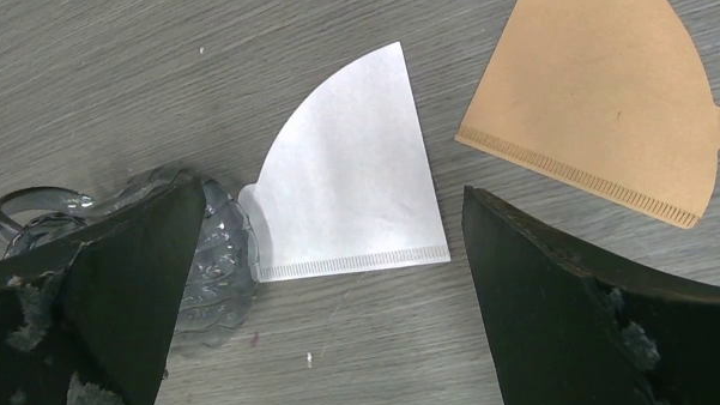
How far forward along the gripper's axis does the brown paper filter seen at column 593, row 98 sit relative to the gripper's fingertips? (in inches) 3.1 in
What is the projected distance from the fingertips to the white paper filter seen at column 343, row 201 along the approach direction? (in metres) 0.059 m
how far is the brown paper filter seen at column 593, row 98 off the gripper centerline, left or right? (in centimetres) right: 12.6 cm
